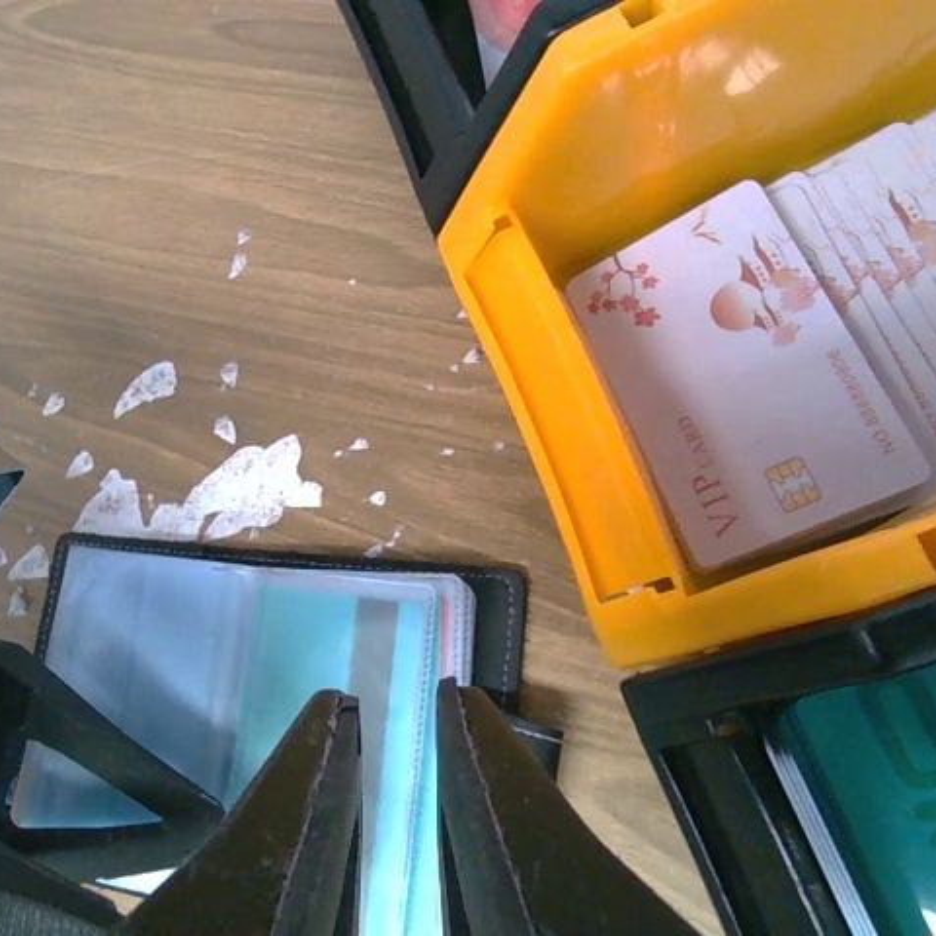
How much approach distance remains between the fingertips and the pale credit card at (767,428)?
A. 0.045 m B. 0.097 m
B
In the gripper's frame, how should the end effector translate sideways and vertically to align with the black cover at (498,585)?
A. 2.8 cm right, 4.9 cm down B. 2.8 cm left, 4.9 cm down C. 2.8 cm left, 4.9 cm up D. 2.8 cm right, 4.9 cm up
A
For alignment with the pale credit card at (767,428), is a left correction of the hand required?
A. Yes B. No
B
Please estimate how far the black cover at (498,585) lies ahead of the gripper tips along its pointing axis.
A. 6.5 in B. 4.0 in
B
